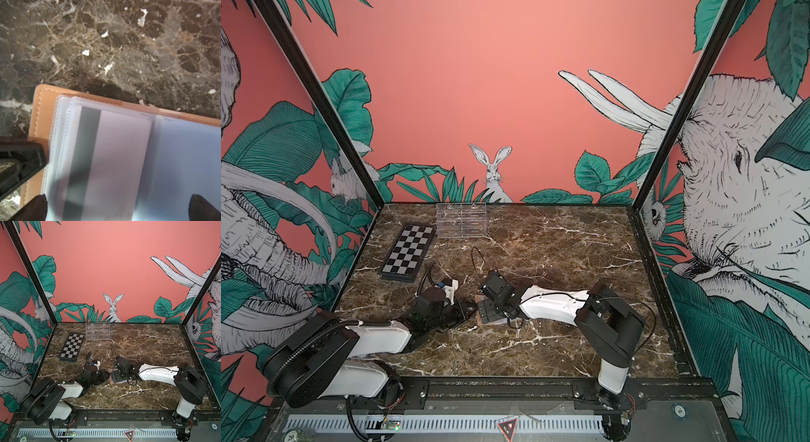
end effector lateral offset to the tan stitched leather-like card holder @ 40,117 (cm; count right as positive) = -6
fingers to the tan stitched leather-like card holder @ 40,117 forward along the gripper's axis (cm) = 5
